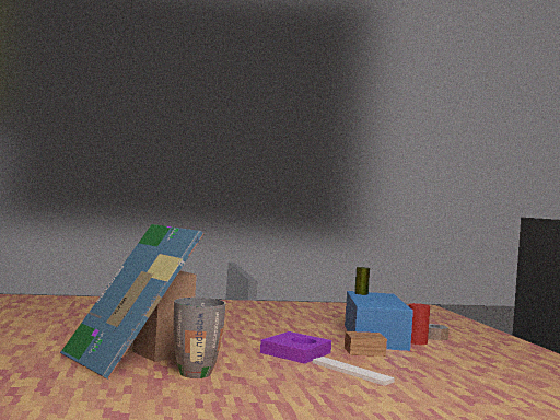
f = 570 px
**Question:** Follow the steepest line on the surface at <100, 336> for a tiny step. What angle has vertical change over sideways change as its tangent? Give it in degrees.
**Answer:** 54

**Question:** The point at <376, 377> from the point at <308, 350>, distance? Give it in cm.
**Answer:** 10.9

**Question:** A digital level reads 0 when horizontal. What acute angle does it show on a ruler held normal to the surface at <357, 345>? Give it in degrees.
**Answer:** 1

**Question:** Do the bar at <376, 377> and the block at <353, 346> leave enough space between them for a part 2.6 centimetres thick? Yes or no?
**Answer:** Yes.

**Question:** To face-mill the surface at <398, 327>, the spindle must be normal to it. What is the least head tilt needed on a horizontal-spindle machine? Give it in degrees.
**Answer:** 0

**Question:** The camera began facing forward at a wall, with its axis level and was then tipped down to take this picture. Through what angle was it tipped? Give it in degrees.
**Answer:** 1

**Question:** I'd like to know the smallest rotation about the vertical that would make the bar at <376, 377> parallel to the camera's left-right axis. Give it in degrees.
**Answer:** 43

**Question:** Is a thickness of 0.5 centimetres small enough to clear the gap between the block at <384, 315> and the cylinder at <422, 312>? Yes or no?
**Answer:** Yes.

